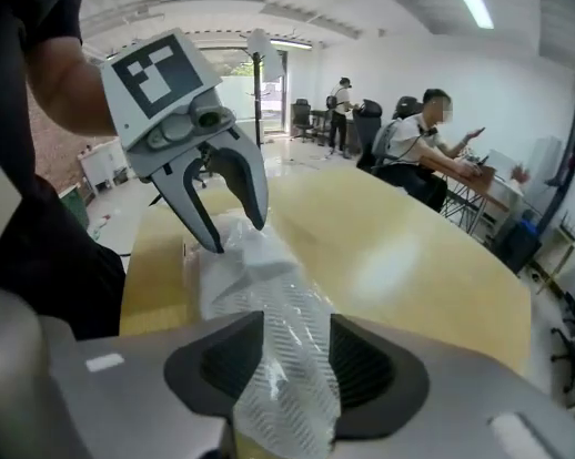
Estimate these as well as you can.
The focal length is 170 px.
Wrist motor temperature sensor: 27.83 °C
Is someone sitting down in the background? Yes, a person in a light-coloured top is seated on the right.
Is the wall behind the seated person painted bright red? No, it's white.
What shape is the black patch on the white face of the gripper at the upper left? Roughly square
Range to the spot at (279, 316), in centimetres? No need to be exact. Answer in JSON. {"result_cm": 15}
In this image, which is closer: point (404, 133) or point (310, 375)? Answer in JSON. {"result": "point (310, 375)"}
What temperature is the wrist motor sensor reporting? The wrist motor sensor reports 27.83 °C.
